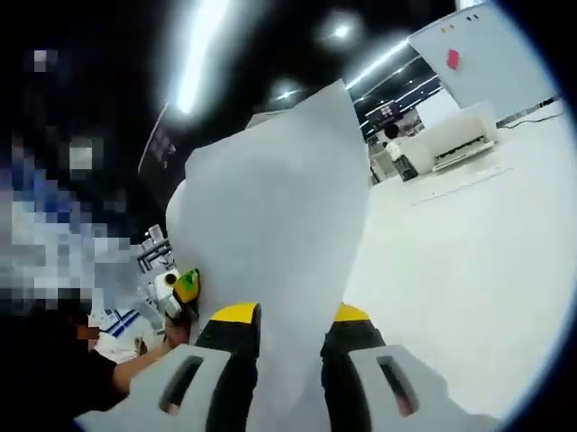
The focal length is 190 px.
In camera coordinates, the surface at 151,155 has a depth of 76.4 cm.
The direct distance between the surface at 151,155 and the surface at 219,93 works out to 200.4 cm.
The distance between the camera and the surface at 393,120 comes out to 241.2 cm.
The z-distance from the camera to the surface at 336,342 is 6.8 cm.
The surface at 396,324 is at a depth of 14.2 cm.
